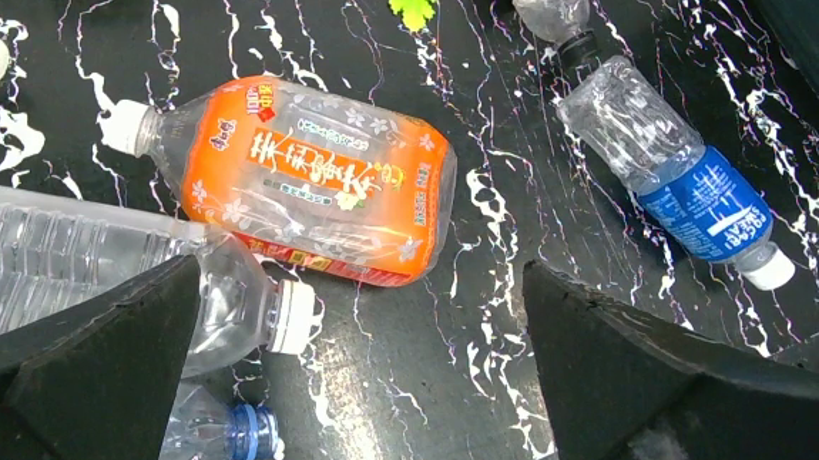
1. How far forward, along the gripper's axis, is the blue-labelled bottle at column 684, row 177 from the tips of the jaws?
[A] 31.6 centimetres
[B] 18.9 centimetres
B
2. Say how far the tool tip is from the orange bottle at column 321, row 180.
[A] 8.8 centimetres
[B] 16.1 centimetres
B
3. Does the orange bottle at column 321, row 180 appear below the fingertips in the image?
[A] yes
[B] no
B
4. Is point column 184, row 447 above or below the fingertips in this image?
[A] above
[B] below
B
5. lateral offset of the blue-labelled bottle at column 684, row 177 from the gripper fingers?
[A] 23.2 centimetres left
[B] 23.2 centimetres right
B
